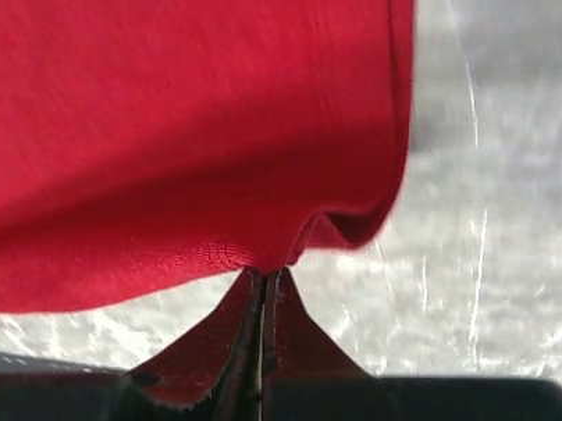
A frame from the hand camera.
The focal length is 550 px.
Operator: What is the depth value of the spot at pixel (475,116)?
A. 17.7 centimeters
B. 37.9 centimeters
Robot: A
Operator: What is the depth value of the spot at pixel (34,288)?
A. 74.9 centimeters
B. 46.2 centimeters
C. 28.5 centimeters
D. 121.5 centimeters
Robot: C
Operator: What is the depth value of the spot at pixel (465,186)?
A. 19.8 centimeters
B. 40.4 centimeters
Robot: A
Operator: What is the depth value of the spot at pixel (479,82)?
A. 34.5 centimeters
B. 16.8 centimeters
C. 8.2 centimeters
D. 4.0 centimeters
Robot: B
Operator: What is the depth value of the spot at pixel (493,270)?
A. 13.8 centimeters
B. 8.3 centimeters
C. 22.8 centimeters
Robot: C
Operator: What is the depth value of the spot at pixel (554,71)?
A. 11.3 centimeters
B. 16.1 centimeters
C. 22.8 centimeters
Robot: B
